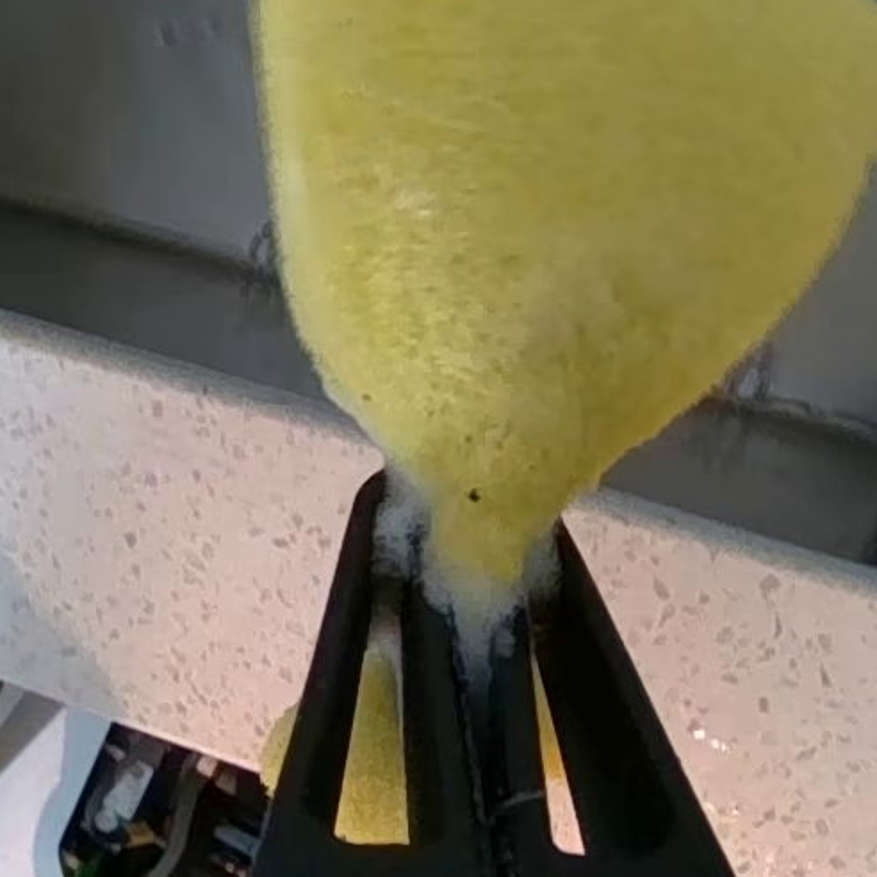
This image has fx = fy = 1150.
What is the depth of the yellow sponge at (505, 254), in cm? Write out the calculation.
Physical span ≈ 4.7 cm
Endpoints: (282, 254), (827, 254)
Span in pixels = 827 − 282 = 545 px
Distance from the camera = focal length × physical span ÷ span in pixels = 1150 × 4.7 ÷ 545 = 9.9 cm
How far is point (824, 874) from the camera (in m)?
0.294
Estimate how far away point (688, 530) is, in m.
0.282
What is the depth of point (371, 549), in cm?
11.2
